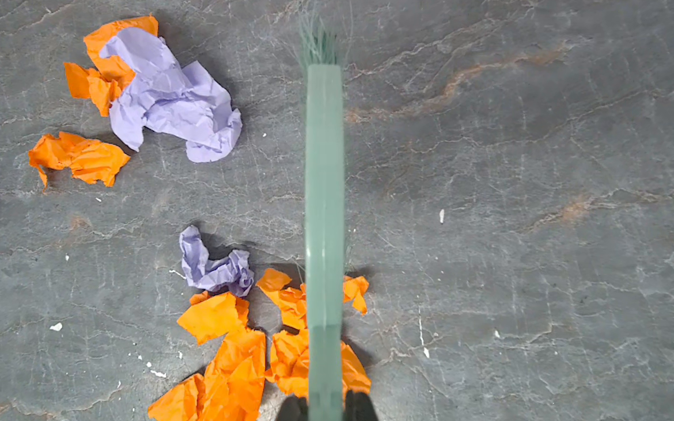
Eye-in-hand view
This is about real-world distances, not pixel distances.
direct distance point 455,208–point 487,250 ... 34 millimeters
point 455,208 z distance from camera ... 274 millimeters
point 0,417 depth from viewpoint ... 322 millimeters
